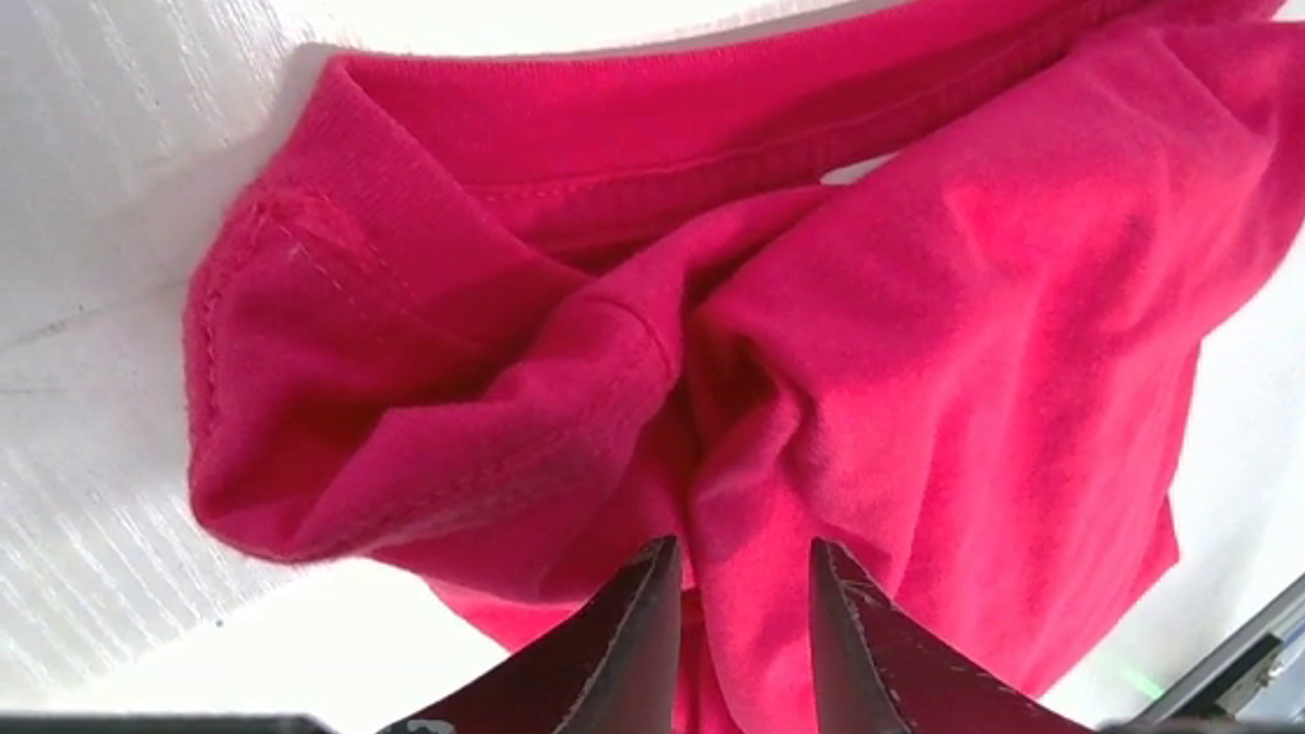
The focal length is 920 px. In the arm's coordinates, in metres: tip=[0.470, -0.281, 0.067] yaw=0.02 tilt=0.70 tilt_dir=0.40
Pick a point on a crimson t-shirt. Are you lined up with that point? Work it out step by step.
Crimson t-shirt: at (979, 294)
Going straight down, the gripper lands at: (708, 521)
Error right in the image ≈ 0.044 m
Error up in the image ≈ 0.035 m
Image right, in the arm's axes = (cos(yaw), sin(yaw)) = (cos(0.02), sin(0.02)) = (1.000, 0.020)
Image up, in the arm's axes = (-sin(yaw), cos(yaw)) = (-0.020, 1.000)
Move = error right * image right + error up * image up = 0.044 * (1.000, 0.020) + 0.035 * (-0.020, 1.000) = (0.043, 0.036) m
New position = tip + move = (0.470, -0.281) + (0.043, 0.036) = (0.513, -0.245) m
Distance to move = sqrt(0.043^2 + 0.036^2) = 0.056 m
Lined up (within 0.02 m)? 0.056 >= 0.02, so no
